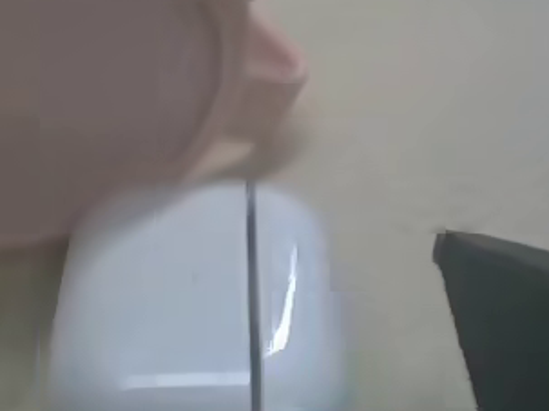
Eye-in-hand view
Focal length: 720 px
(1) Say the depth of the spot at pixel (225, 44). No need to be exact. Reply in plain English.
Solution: I'd say 0.11 m.
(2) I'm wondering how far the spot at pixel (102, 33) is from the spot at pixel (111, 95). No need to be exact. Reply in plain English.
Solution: It comes to 0.01 m.
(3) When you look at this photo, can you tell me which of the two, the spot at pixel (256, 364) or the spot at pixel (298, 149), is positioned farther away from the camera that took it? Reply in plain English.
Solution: The spot at pixel (298, 149) is deeper.
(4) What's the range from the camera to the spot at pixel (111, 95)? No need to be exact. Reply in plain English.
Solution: Approximately 0.11 m.
